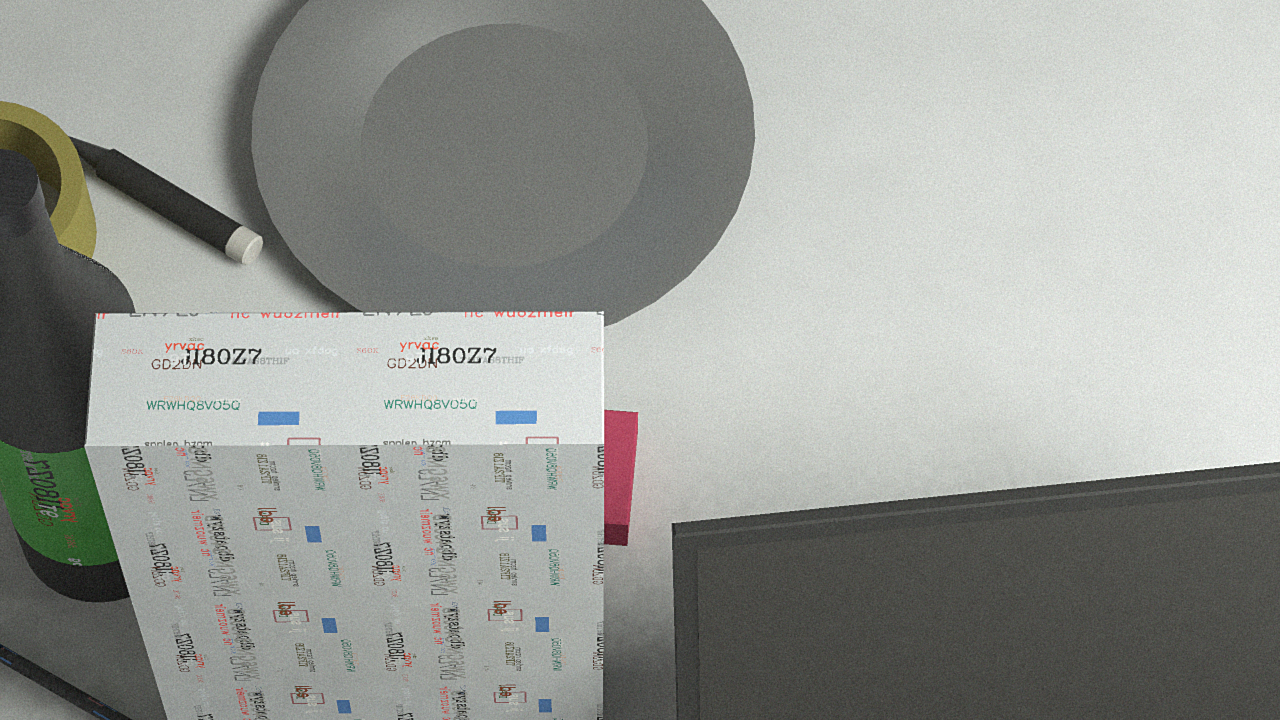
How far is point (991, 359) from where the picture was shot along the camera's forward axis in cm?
154.3

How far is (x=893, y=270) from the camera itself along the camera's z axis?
1.566 metres

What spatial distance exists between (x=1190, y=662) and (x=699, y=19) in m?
0.431

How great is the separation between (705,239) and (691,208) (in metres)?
0.021

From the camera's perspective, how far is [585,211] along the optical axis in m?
1.575

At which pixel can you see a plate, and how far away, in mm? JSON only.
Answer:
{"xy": [503, 150], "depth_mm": 1591}

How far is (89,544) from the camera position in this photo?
1.425 metres

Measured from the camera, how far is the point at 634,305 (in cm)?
153.3

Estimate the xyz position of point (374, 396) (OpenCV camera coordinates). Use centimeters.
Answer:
(-9.6, 1.3, 118.2)

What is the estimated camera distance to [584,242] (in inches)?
61.68

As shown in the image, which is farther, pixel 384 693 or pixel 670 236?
pixel 670 236

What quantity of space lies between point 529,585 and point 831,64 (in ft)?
1.428

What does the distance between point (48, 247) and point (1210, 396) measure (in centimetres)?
57.0

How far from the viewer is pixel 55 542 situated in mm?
1425

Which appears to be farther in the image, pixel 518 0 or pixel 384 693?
pixel 518 0

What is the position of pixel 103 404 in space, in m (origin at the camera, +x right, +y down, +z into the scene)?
(-0.194, 0.016, 1.180)

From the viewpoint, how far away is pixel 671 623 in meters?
1.477
